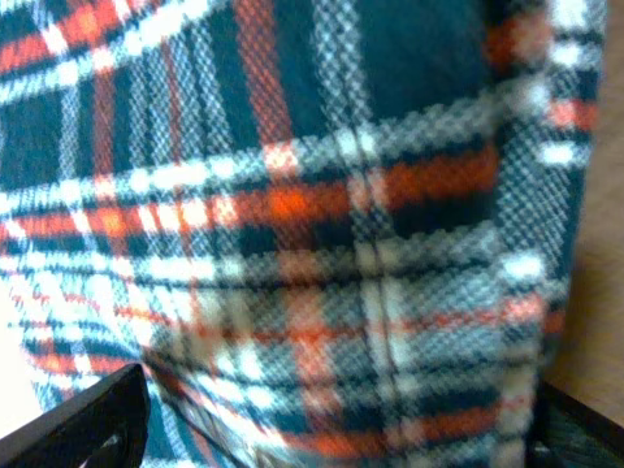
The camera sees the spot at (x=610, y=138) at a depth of 7.4 cm.
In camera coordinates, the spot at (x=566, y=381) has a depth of 8.8 cm.
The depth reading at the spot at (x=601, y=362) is 8.3 cm.
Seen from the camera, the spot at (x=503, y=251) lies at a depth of 7.3 cm.
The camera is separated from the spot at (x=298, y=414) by 8.9 cm.
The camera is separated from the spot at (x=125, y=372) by 8.7 cm.
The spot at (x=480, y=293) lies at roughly 7.4 cm from the camera.
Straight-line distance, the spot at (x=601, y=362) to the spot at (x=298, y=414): 6.3 cm.
